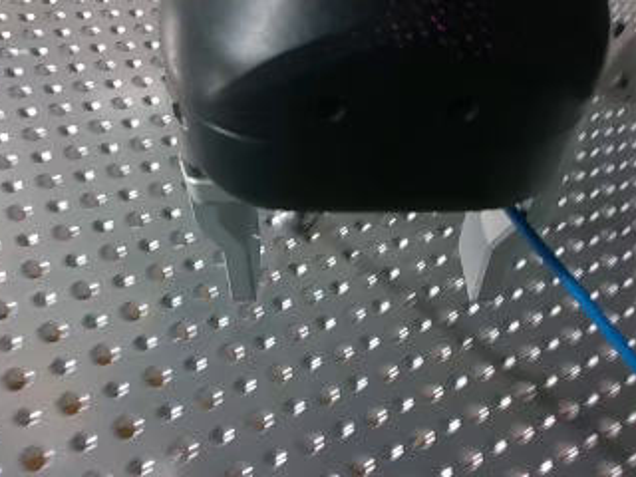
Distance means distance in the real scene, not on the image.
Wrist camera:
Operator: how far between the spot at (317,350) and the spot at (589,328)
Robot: 139mm
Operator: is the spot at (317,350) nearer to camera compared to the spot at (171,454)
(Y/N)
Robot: N
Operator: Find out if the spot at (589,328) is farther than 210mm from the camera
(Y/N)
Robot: Y
